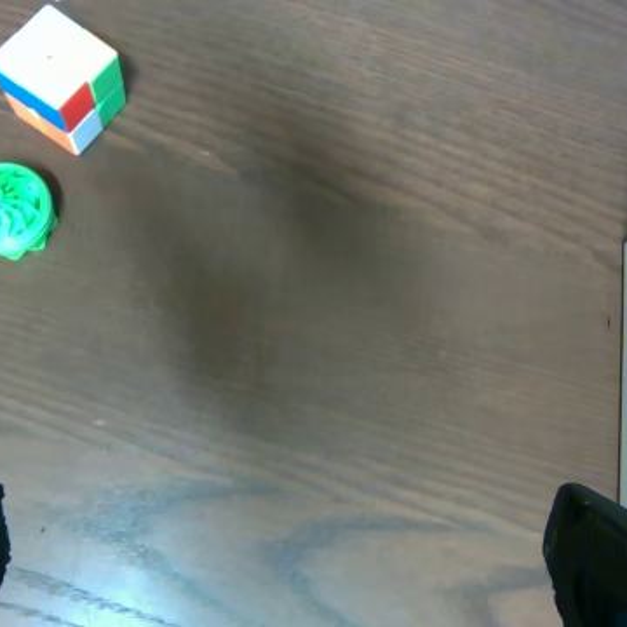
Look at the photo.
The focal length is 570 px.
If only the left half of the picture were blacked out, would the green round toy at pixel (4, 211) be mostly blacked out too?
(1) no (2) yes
2
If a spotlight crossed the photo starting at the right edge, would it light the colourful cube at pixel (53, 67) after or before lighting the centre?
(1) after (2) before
1
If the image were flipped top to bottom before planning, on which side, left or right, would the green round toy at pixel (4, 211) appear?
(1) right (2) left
2
